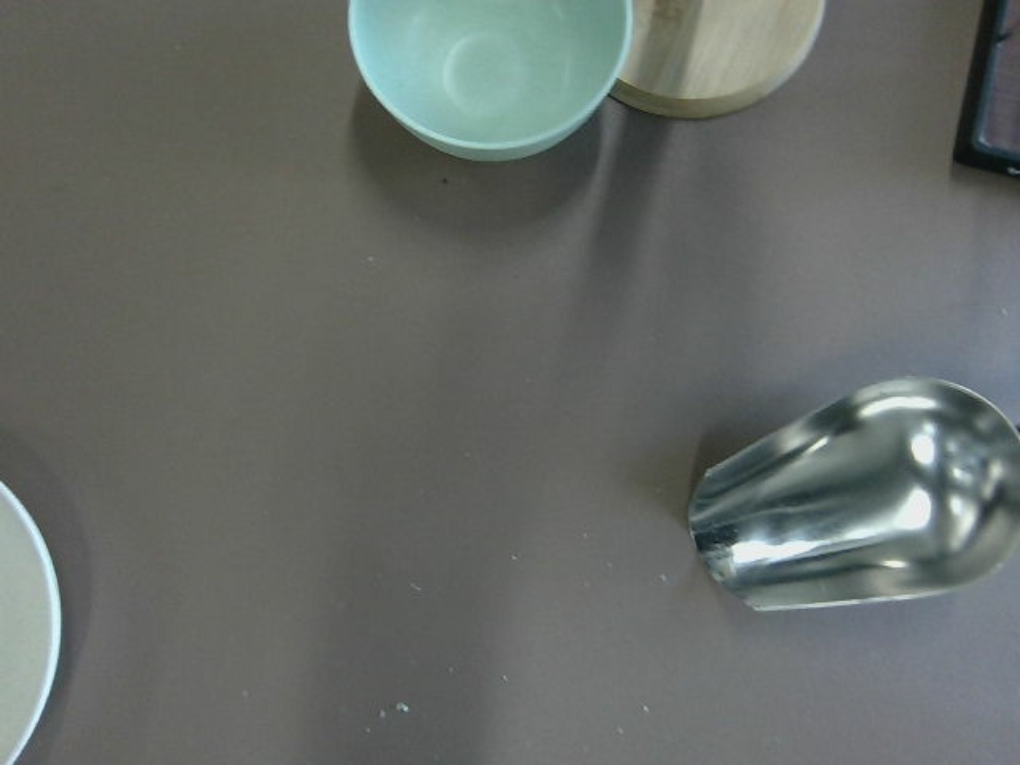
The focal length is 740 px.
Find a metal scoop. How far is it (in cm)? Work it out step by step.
Position in the image: (861, 496)
Opposite edges: (845, 396), (867, 602)
Apparent size = sqrt((867 - 845)^2 + (602 - 396)^2) = 207 px
True size: about 9.7 cm
Distance from the camera = focal length * true size / apparent size = 740 * 9.7 / 207 = 34.7 cm
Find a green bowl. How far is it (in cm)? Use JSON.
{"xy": [486, 72], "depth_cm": 39.6}
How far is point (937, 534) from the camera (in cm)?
34.2
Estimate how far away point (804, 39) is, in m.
0.394
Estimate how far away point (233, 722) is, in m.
0.362
